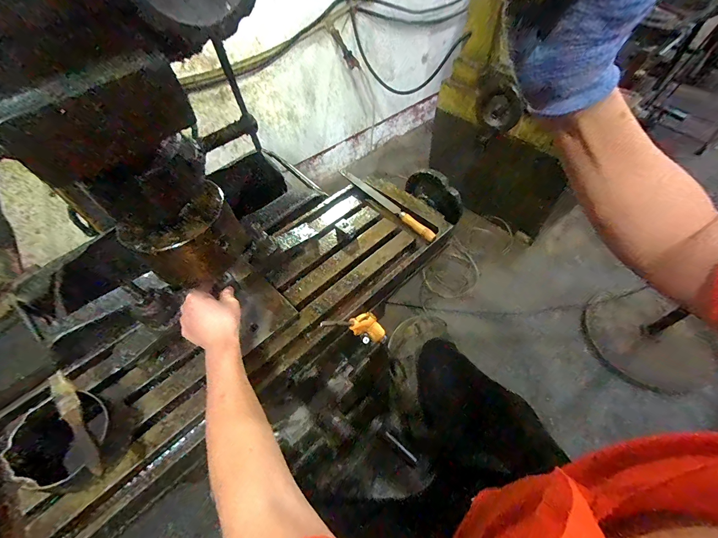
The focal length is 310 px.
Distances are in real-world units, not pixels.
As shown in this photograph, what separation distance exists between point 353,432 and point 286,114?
5.300 feet

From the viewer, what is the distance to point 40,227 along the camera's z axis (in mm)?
1255

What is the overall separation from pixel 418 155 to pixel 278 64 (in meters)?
1.148

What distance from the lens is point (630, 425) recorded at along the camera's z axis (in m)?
1.106

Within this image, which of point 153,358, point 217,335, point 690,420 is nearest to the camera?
point 217,335

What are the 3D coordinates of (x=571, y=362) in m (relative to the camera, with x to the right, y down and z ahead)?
(0.850, 0.376, 1.254)

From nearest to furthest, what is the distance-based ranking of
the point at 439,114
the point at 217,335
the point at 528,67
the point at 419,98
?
the point at 528,67, the point at 217,335, the point at 439,114, the point at 419,98

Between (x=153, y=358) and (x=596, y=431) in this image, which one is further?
(x=596, y=431)

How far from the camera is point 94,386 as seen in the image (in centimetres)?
46.2

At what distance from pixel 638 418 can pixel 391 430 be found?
108.2cm

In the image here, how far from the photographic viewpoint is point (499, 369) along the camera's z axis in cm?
126.3

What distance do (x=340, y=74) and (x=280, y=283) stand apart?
5.111 ft

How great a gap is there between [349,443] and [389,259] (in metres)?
0.338

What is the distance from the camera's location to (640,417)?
3.647ft

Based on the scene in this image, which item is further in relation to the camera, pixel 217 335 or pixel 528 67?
pixel 217 335

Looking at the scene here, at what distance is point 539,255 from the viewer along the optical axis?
1.544 metres

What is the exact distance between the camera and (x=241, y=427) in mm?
308

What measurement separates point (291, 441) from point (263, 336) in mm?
228

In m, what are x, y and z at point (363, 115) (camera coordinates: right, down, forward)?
(0.029, -0.965, 1.971)

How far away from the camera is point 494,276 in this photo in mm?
1526

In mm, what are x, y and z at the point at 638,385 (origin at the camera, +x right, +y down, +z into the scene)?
(1091, 455, 1223)

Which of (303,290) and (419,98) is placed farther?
(419,98)

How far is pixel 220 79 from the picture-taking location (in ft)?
4.461
